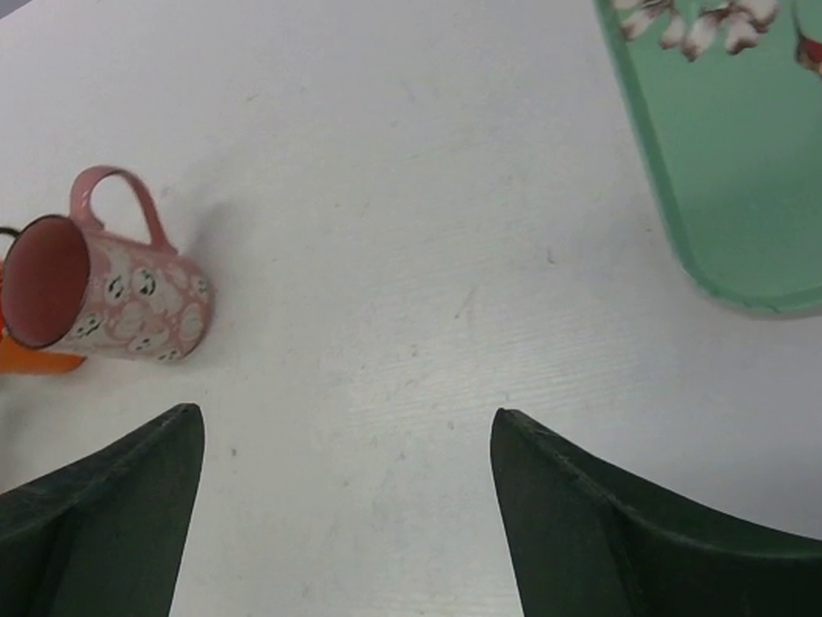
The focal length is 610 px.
- Is the left half of the image free of the handle seen at (x=79, y=213)?
- no
- If you stood behind the camera looking the way it points, which hand would be on the side of the handle seen at (x=79, y=213): left or right?
- left
- Suppose someone pokes the pink mug seen at (x=87, y=290) so it slides left in the picture; does it go away from the centre or toward the centre of the frame?
- away from the centre
- If x were measured leftward from the right edge, which of the green tray seen at (x=745, y=120) and the image centre would have the higher x, the object or the centre?
- the centre
